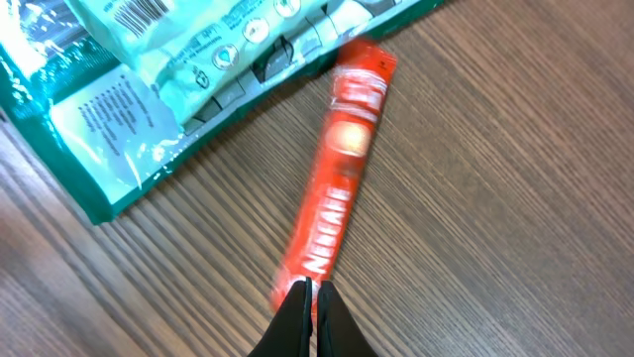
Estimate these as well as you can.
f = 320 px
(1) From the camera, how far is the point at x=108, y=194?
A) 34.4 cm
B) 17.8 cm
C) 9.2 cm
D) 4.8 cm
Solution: B) 17.8 cm
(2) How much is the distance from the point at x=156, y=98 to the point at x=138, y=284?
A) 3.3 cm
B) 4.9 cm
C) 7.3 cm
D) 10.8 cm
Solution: D) 10.8 cm
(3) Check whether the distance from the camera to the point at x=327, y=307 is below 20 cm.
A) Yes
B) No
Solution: A) Yes
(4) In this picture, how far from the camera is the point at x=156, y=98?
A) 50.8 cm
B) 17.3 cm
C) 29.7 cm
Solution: B) 17.3 cm
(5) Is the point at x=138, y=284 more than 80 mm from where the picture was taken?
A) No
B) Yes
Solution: B) Yes
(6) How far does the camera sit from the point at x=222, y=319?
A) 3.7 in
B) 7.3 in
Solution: B) 7.3 in
